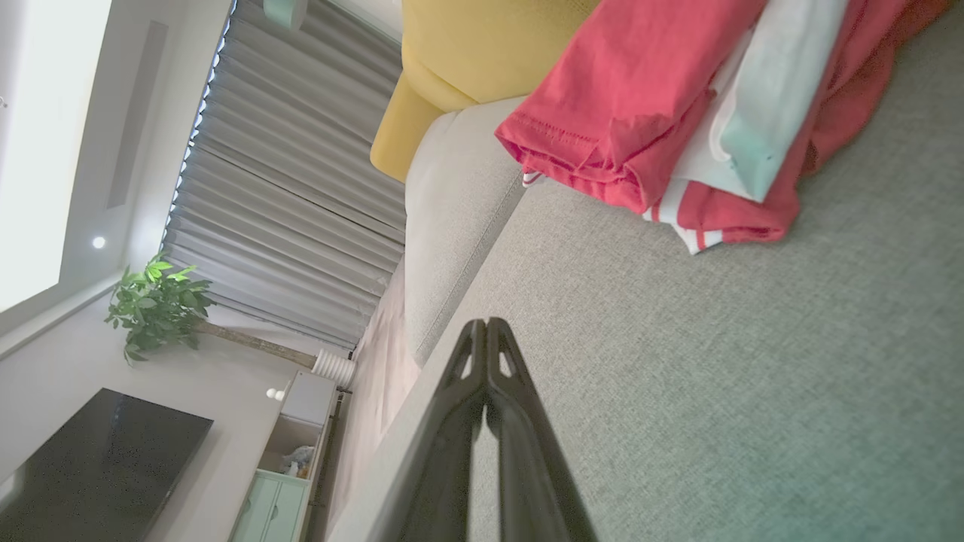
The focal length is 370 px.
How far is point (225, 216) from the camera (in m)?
3.384
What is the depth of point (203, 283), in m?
2.975
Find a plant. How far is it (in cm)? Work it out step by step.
Location: (154, 305)
Opposite edges: (141, 272), (181, 344)
Span in the image = sqrt((181 - 141)^2 + (344 - 272)^2) = 82 px
Actual span: about 63.0 cm
Distance from the camera = focal length * actual span / span in the image = 370 * 63.0 / 82 = 284.3 cm
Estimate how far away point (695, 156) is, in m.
0.145
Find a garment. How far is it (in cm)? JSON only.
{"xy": [663, 121], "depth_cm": 13.6}
